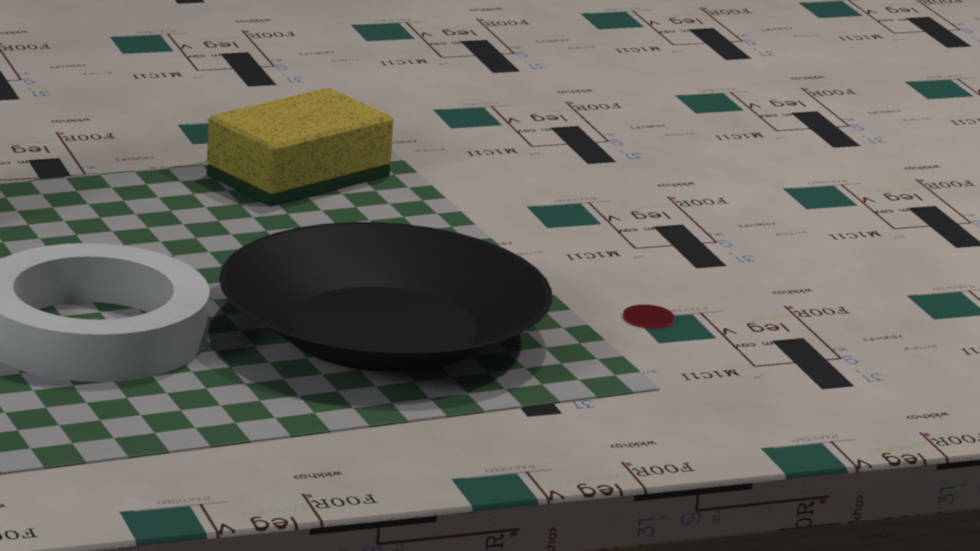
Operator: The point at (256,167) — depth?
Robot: About 1.79 m
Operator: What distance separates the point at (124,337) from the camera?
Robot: About 1.57 m
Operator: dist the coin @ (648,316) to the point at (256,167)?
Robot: About 0.24 m
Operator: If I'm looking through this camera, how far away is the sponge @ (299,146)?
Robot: About 1.79 m
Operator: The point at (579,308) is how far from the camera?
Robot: About 1.70 m
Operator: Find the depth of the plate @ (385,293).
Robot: About 1.69 m
